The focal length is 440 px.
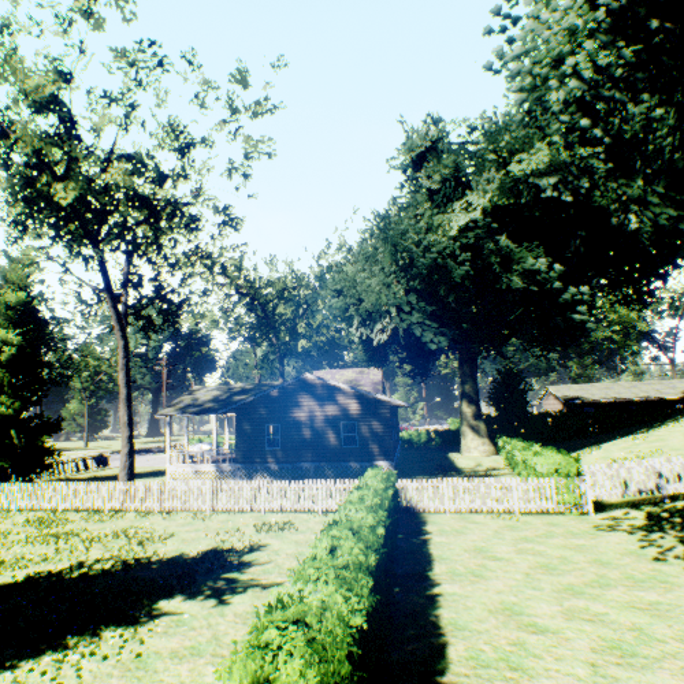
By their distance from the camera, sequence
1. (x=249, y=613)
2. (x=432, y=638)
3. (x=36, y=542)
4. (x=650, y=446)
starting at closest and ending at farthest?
(x=432, y=638), (x=249, y=613), (x=36, y=542), (x=650, y=446)

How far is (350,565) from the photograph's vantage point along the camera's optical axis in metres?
6.93

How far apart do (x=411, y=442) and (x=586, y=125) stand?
146 feet

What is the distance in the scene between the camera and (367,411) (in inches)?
1088

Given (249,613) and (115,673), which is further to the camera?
(249,613)

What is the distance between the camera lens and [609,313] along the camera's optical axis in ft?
247

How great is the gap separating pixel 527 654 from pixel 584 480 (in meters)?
11.0

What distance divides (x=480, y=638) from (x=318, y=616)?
4.53 m

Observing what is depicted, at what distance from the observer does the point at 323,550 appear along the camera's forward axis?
24.1 ft

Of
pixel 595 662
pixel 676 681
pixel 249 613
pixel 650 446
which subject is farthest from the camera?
pixel 650 446

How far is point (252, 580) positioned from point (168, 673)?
404 centimetres

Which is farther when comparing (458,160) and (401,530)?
(458,160)

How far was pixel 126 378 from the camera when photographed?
21634 mm

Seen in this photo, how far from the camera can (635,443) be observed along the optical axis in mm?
25411

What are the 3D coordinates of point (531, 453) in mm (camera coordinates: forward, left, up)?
(19758, -8176, -4884)

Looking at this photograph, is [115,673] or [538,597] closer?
[115,673]

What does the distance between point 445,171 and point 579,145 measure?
338 inches

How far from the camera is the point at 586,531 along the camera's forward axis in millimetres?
14681

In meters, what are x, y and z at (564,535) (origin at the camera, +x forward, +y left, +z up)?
(14.27, -6.90, -6.08)

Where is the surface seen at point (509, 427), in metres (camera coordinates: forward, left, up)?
(49.81, -18.28, -9.49)

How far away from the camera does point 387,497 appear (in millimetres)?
12894

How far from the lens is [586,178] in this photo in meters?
25.2

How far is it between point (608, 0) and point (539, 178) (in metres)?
14.5
